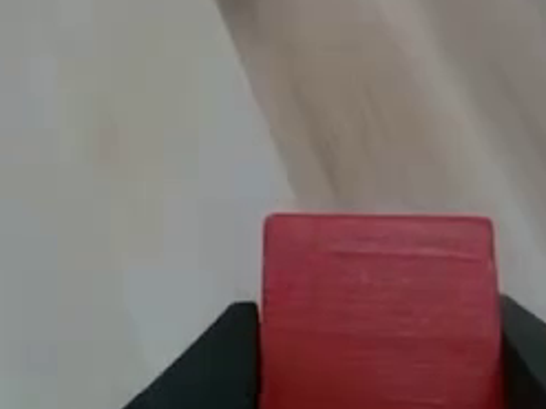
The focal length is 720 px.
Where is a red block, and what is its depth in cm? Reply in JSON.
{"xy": [381, 303], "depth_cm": 9.0}
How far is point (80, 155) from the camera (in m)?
0.165
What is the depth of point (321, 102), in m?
0.165
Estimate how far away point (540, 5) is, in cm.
17.1
